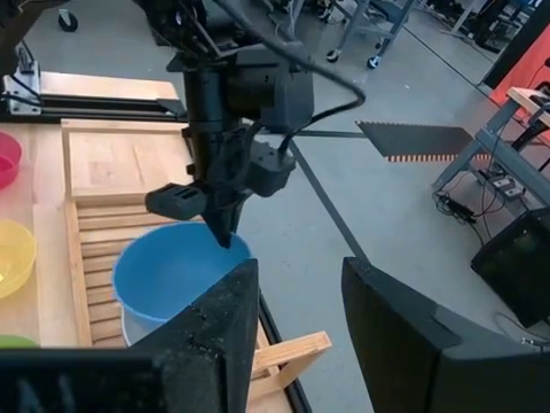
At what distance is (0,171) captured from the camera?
606 millimetres

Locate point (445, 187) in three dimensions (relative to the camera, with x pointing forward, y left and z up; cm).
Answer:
(283.4, -128.5, 14.2)

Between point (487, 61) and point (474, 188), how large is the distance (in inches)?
174.92

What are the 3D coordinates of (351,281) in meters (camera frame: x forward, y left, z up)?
(0.096, -0.020, -0.019)

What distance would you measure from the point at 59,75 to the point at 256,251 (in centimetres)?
118.9

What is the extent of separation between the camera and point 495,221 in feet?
8.48

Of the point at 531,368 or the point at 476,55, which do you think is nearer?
the point at 531,368

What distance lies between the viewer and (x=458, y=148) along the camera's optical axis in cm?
346.8

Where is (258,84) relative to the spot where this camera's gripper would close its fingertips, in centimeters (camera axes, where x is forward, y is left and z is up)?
(22.0, 2.2, 12.8)

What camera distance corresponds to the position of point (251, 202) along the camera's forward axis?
2.04 metres

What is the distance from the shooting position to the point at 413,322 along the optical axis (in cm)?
6.7

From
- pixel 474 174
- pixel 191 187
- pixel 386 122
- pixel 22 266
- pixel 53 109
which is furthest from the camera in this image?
pixel 386 122

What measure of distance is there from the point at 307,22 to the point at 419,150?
2241 mm

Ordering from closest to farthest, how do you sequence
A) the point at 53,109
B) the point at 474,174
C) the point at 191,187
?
1. the point at 191,187
2. the point at 53,109
3. the point at 474,174

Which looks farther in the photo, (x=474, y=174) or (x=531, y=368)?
(x=474, y=174)

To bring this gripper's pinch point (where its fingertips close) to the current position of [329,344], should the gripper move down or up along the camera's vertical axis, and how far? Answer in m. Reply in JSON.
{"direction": "down", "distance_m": 0.137}

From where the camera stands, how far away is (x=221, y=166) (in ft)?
1.24

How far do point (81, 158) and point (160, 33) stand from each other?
0.45 metres

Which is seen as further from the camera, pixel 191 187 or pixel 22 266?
pixel 22 266

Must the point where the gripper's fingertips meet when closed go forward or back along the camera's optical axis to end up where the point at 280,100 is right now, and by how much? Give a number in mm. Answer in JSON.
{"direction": "forward", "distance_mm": 218}

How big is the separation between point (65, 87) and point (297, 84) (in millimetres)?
689

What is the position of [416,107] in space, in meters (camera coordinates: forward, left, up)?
(3.791, -1.429, 1.002)

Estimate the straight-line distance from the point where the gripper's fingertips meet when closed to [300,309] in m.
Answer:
1.63

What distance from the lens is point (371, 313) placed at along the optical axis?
0.272ft

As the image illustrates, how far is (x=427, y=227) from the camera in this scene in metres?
2.44

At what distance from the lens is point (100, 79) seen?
869 mm

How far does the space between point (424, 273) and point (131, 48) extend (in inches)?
100.91
